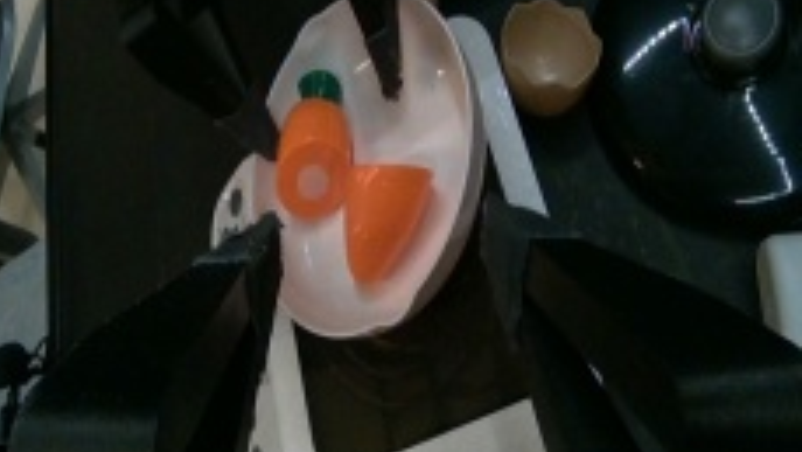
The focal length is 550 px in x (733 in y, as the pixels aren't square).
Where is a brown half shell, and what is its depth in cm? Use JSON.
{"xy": [548, 50], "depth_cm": 21.2}
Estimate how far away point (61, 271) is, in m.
0.366
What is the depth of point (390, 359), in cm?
23.0
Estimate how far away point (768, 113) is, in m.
0.180
